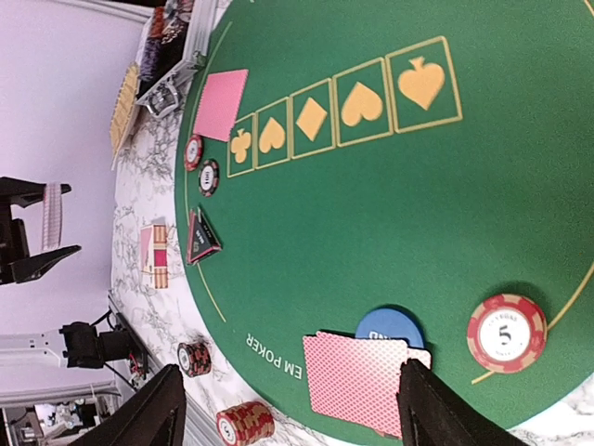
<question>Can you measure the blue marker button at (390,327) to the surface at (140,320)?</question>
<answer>500 millimetres</answer>
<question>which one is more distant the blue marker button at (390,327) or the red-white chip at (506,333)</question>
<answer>The blue marker button</answer>
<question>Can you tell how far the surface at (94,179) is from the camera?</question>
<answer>682 millimetres</answer>
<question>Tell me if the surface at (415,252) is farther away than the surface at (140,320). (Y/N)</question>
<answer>N</answer>
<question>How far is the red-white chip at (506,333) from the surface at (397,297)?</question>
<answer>69 millimetres</answer>
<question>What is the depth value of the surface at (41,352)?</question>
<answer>415 millimetres</answer>
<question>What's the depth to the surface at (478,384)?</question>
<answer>136 millimetres</answer>
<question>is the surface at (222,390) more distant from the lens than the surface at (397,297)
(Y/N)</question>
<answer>Y</answer>
